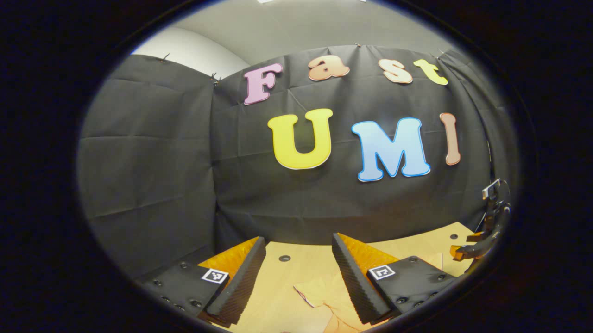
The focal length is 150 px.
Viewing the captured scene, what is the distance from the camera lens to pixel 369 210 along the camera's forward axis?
0.665 metres

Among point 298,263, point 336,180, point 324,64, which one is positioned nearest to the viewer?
point 298,263

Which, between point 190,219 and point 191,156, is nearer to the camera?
point 190,219

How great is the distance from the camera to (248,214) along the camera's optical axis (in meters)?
0.907

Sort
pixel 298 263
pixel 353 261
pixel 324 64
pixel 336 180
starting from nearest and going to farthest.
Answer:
pixel 353 261 < pixel 298 263 < pixel 336 180 < pixel 324 64

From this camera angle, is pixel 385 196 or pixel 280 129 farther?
pixel 280 129

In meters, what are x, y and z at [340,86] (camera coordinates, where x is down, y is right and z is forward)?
(-0.650, 0.307, 0.837)

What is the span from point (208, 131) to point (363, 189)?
1318 mm

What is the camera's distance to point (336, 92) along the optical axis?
0.843 m

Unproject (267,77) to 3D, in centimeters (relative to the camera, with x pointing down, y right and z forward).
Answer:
(-94.7, -25.6, 106.8)

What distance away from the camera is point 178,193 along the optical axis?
73.3cm

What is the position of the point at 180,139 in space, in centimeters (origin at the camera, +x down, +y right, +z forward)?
(-25.2, -85.6, 83.0)

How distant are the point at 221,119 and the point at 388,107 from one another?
1.324 metres

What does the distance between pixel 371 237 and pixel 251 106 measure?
132.0 cm

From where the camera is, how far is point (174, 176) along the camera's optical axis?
0.738 m

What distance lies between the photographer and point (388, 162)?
654 millimetres

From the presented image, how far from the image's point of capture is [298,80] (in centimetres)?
95.6

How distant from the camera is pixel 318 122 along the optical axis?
0.853 meters

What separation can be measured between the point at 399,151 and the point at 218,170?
124.2 centimetres

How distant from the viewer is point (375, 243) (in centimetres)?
64.0

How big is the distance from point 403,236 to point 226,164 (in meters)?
1.307

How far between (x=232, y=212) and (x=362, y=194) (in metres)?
0.863

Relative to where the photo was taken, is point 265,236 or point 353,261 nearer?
point 353,261
